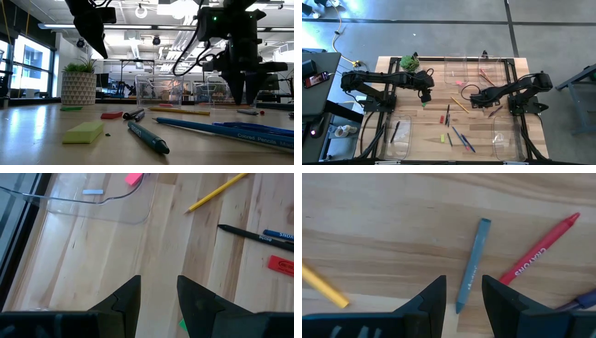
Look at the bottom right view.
The separation between the fingertips and the grey-blue crayon near (473, 265) measures 2.6 cm.
The hand-frame displacement from the fingertips to the red crayon near (540, 251) is 6.5 cm to the right, 1.6 cm up and 2.3 cm forward.
